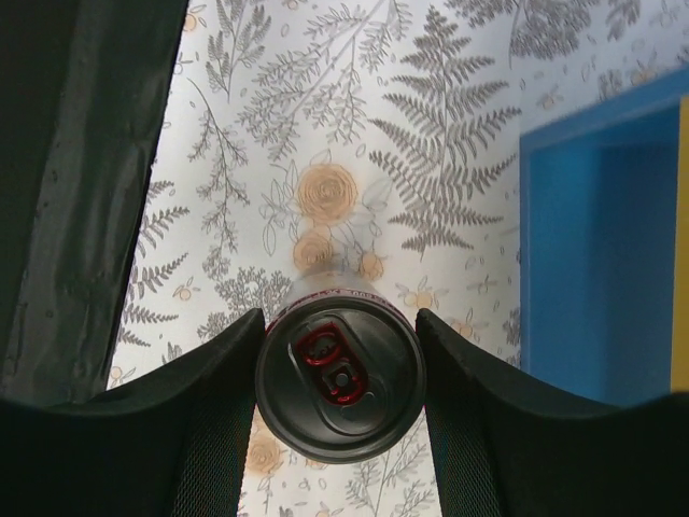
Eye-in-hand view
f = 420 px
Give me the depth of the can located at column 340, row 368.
The can located at column 340, row 368 sits about 124 mm away.
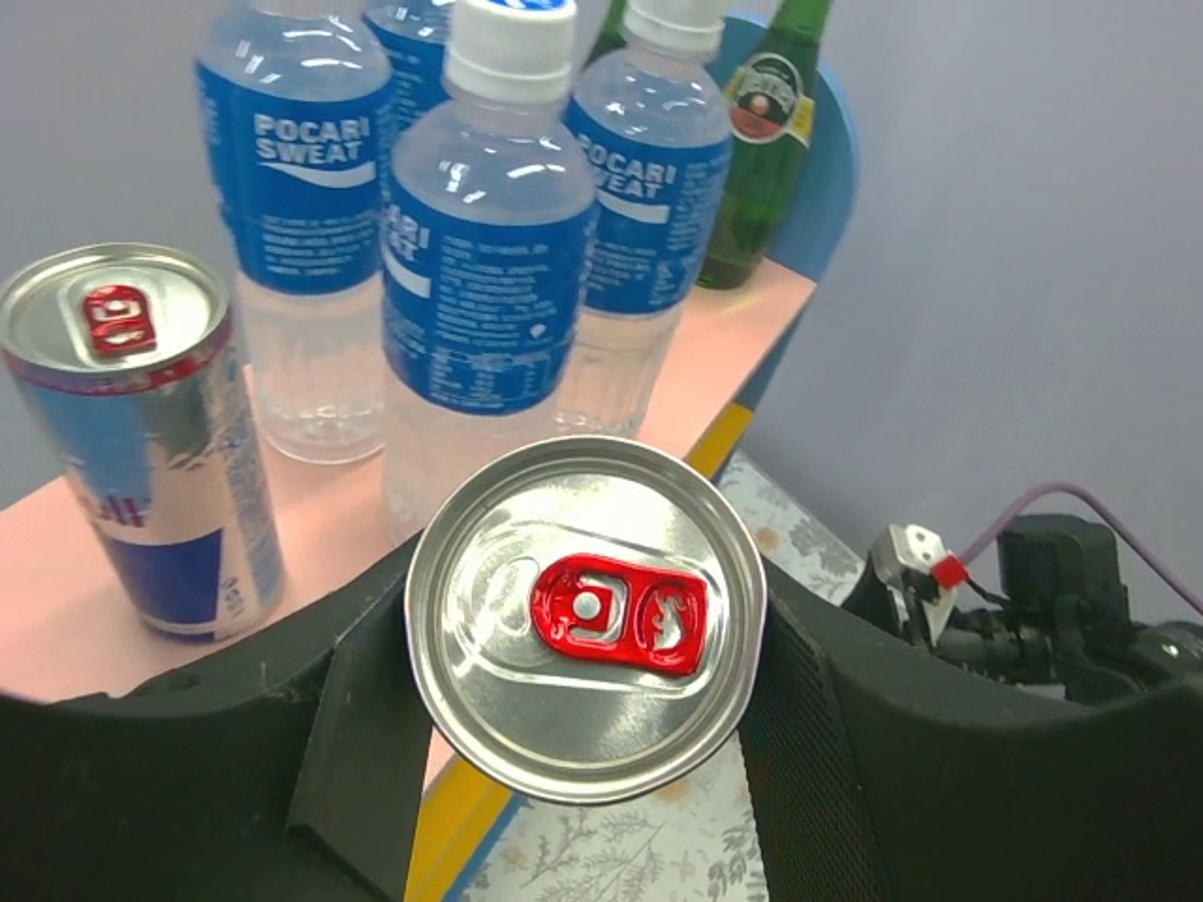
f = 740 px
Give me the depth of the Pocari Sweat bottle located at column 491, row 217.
The Pocari Sweat bottle located at column 491, row 217 sits about 189 mm away.
